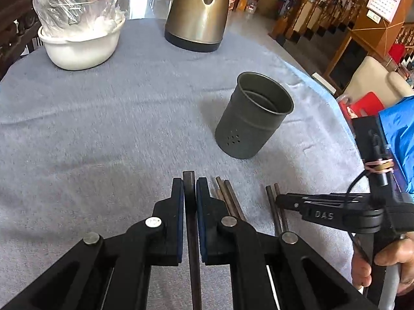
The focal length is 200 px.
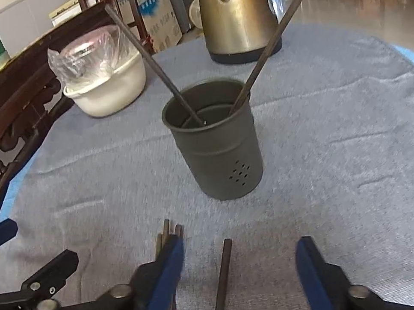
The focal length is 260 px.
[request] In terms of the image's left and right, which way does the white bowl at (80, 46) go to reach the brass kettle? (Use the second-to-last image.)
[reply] right
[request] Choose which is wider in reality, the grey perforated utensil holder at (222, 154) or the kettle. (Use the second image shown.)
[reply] kettle
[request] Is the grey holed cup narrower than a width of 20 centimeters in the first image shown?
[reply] Yes
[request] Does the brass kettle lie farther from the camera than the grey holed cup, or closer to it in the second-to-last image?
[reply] farther
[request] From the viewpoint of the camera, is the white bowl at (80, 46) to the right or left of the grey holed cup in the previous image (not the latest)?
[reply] left
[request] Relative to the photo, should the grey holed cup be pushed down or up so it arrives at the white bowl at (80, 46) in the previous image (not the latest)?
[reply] up
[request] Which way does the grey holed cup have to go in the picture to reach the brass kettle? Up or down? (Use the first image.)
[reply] up
